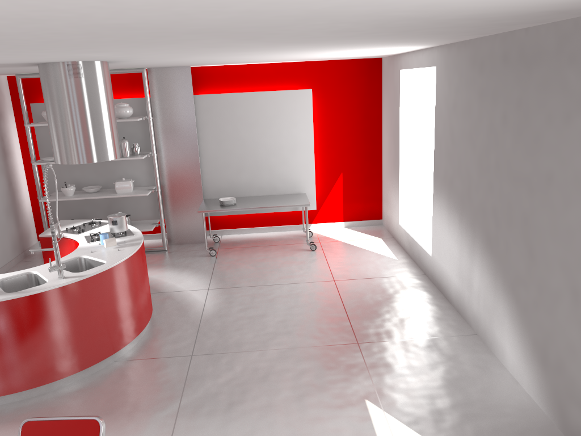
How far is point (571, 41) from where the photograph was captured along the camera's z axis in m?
2.96

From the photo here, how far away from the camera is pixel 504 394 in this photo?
3.75m

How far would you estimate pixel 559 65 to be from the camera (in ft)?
10.2

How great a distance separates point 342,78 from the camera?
756cm

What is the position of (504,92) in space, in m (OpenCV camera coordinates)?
(1.62, -0.95, 3.82)

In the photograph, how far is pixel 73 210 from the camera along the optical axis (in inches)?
297

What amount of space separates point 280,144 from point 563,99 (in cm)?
476

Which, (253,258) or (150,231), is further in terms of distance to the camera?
(150,231)

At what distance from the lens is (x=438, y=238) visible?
550 centimetres

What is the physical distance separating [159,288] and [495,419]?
3.98m

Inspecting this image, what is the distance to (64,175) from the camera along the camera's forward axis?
7.40m

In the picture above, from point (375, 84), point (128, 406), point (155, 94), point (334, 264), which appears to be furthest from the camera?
point (375, 84)

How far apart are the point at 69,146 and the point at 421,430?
3952 mm

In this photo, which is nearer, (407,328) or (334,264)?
(407,328)

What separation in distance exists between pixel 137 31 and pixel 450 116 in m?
3.39

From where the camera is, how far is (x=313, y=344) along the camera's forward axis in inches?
181

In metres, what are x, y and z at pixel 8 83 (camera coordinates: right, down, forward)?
(-4.10, -1.95, 7.30)

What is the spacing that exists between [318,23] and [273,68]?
5.08 m

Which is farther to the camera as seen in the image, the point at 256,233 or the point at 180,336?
the point at 256,233

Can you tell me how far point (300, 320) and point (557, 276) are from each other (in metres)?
2.51

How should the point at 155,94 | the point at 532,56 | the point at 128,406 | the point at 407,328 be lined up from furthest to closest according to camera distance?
the point at 155,94
the point at 407,328
the point at 128,406
the point at 532,56

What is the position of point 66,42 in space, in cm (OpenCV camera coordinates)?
(-129, -100, 289)

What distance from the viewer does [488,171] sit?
4171 mm
